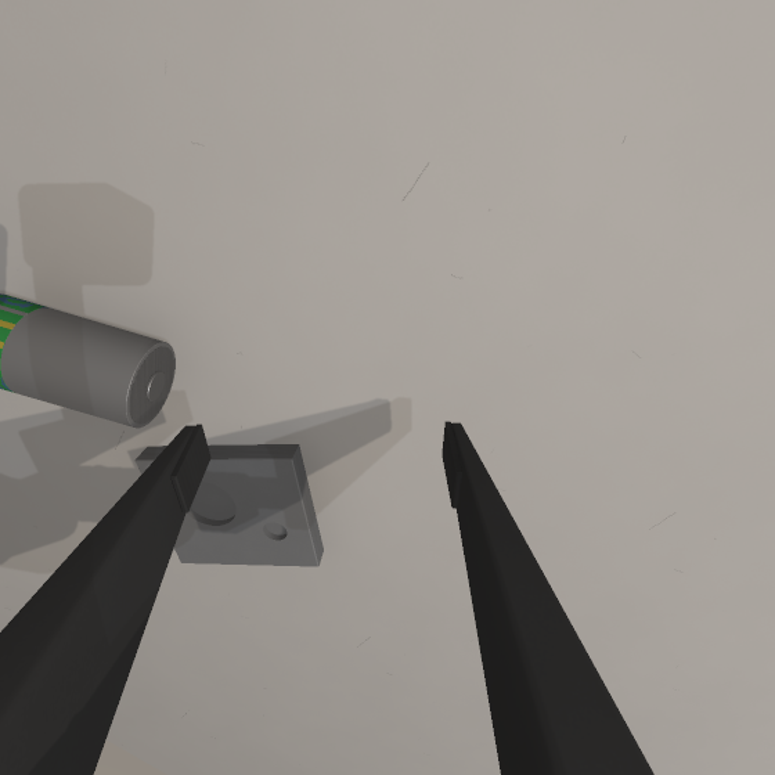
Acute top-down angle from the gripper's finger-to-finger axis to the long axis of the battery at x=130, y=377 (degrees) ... 15°
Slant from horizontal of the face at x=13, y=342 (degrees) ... 40°
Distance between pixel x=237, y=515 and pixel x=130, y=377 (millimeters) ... 83 millimetres
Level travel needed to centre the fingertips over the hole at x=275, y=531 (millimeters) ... 76 millimetres
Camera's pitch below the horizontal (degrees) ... 60°
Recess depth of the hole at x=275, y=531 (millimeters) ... 3 millimetres
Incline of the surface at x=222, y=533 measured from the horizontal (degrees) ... 0°
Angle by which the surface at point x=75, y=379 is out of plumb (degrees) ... 72°
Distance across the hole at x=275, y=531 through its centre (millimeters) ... 11 millimetres
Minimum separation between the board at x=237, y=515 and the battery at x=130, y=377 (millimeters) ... 24 millimetres
